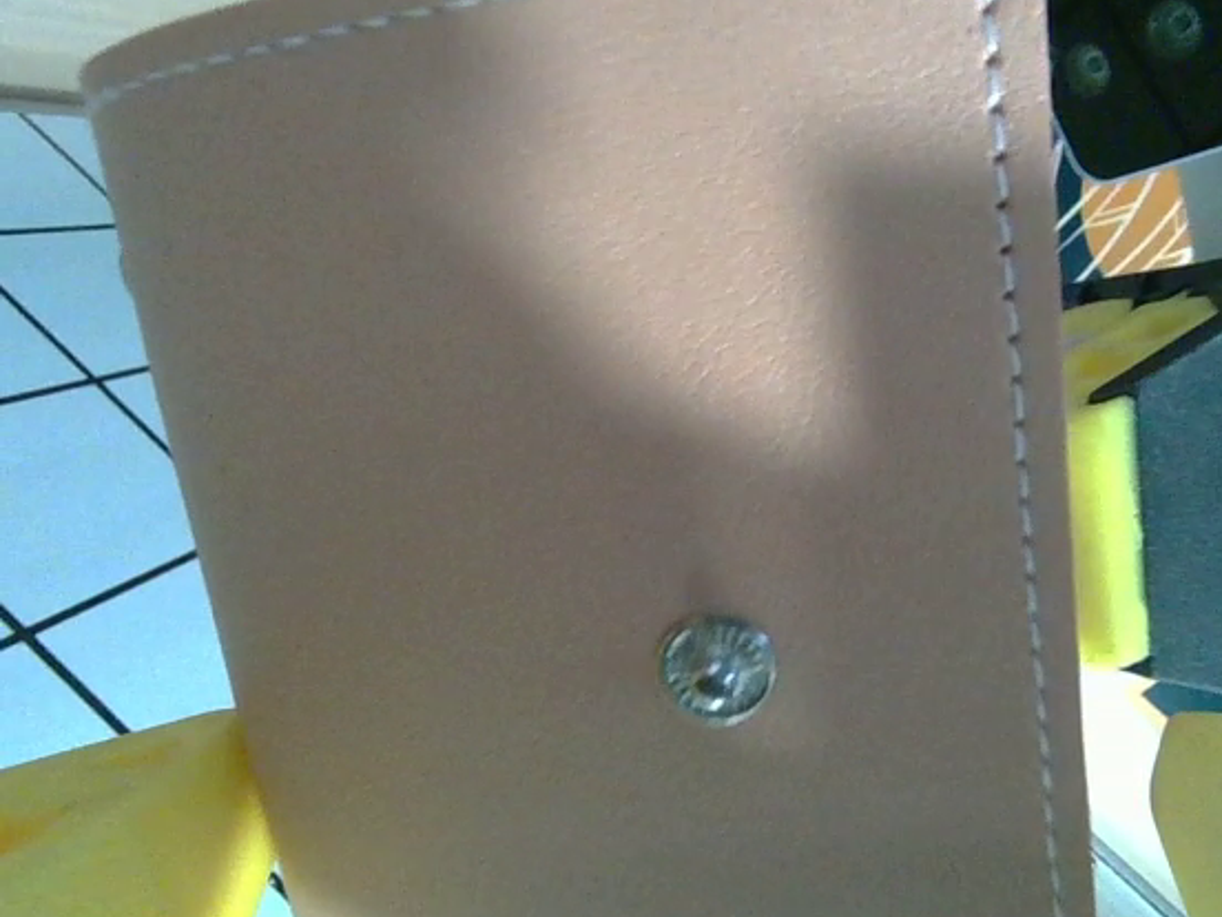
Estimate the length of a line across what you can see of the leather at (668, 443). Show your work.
Physical span ≈ 7.1 cm
Edges: (179, 471), (1061, 422)
Span in pixels = √((1061 - 179)² + (471 - 422)²) = 883 px
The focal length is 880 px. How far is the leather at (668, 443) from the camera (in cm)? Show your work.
Distance = focal length · physical span / span in pixels = 880 · 7.1 / 883 = 7.1 cm
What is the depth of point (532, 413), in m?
0.068
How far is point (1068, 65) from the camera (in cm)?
15.7
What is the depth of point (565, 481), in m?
0.069
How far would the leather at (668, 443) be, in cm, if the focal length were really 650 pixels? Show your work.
Distance = focal length · physical span / span in pixels = 650 · 7.1 / 883 = 5.2 cm
